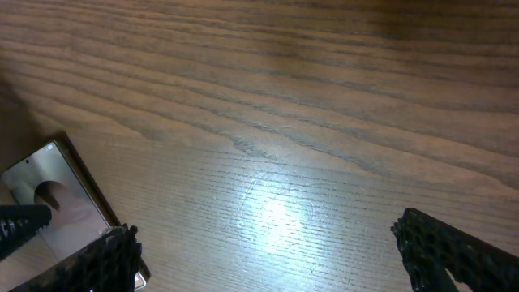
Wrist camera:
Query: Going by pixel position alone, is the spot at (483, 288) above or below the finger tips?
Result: below
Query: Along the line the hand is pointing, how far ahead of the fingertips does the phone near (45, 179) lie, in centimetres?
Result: ~13.8 centimetres
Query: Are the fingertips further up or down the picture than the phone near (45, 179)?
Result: down
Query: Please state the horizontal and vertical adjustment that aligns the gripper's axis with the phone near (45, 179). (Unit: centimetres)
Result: left: 20.1 centimetres, down: 6.2 centimetres
